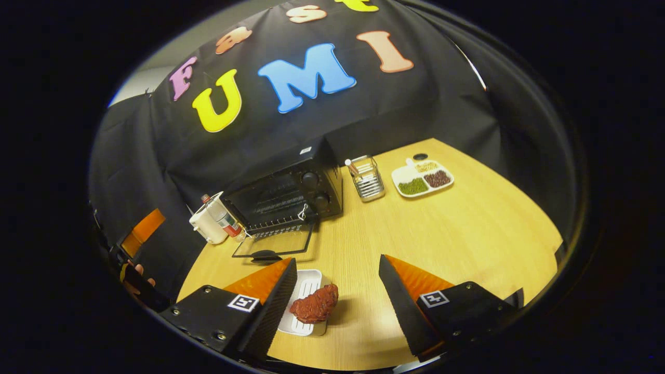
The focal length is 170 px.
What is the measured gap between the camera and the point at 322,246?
349mm

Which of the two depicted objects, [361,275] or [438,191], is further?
[438,191]

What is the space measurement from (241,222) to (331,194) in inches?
12.04

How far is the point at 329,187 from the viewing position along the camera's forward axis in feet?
1.267

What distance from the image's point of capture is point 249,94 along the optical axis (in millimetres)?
533

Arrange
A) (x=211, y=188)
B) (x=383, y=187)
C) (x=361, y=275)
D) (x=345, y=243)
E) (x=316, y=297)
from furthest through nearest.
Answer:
(x=211, y=188), (x=383, y=187), (x=345, y=243), (x=361, y=275), (x=316, y=297)

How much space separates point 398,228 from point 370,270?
113 millimetres

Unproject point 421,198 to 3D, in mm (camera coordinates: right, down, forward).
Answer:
(202, 19, 353)

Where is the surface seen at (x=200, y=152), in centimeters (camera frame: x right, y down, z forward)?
(-73.5, -24.0, 66.9)

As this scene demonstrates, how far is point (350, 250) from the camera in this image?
0.311 meters

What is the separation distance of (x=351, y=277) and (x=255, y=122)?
0.728 meters

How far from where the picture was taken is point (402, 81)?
47.9 centimetres

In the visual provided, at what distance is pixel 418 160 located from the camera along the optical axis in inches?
19.41

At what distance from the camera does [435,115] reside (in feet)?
1.755

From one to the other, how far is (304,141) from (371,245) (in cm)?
54.3

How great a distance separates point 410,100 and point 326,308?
2.453ft

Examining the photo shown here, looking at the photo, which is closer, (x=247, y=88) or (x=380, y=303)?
(x=380, y=303)

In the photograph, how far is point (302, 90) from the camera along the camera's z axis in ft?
1.750

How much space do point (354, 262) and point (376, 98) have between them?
2.048 ft

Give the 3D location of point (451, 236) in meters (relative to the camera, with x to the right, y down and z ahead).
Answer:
(0.205, 0.091, 0.233)

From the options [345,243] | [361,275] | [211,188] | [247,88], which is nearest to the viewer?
[361,275]

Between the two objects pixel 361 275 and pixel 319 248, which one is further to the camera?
pixel 319 248

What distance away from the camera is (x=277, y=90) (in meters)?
0.530
